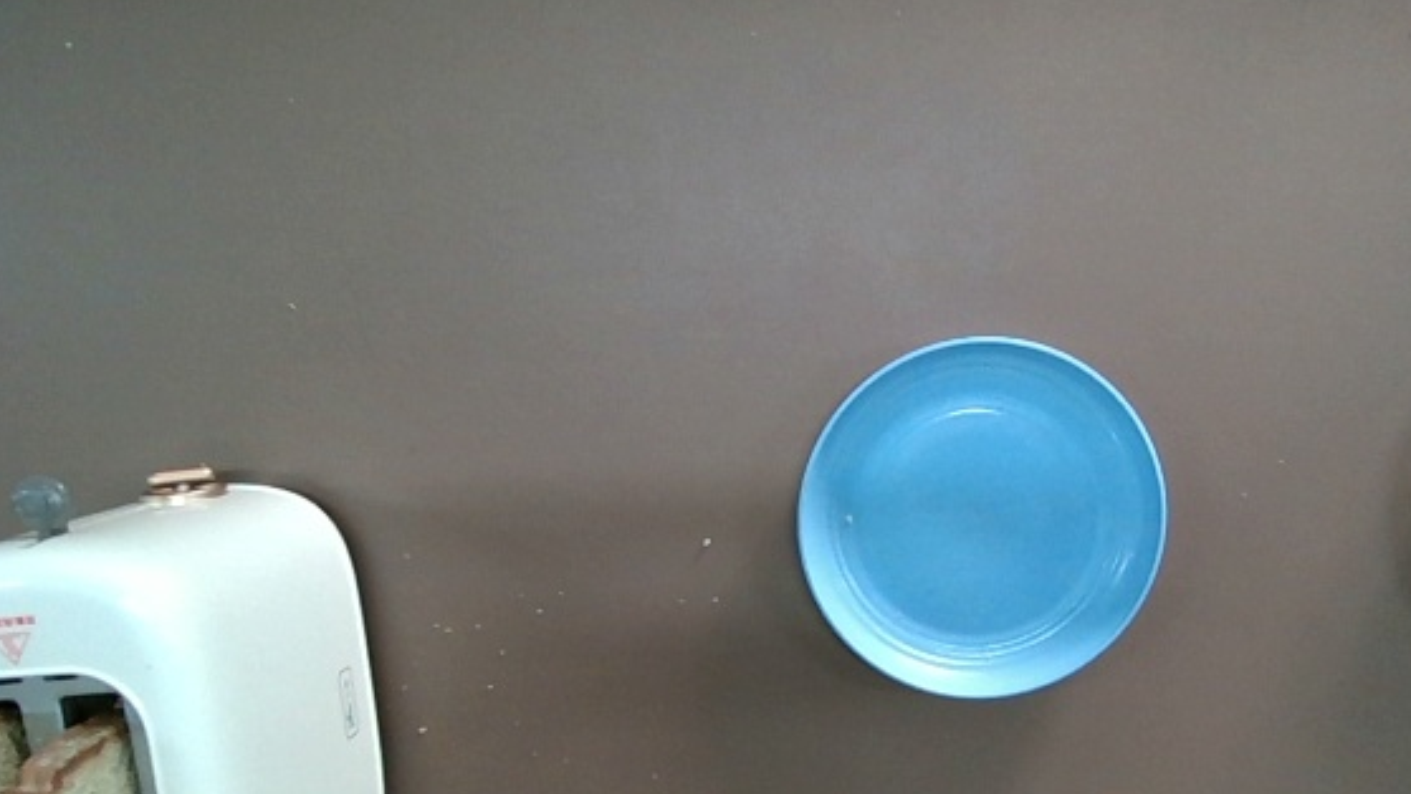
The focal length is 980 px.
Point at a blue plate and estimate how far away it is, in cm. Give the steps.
Location: (987, 514)
Edge pixels: (797, 518), (1166, 518)
Size in the image = 1166 - 797 = 369 px
Real size ≈ 19.8 cm
Depth = focal length * real size / size in the image = 980 * 19.8 / 369 = 52.6 cm
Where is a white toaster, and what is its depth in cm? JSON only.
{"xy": [223, 704], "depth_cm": 41.0}
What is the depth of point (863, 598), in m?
0.543
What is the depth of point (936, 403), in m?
0.530
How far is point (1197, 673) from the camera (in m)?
0.565
